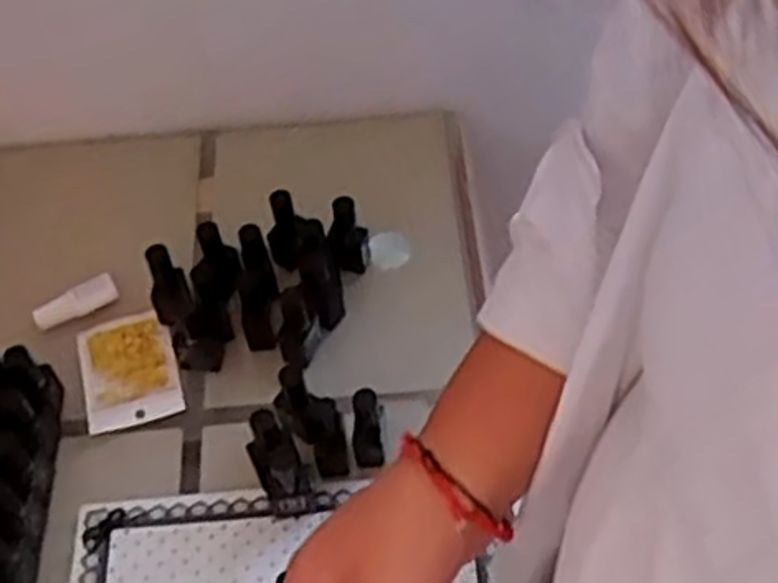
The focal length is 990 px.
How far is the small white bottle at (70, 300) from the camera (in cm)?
80.8
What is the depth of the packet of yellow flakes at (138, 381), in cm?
78.2
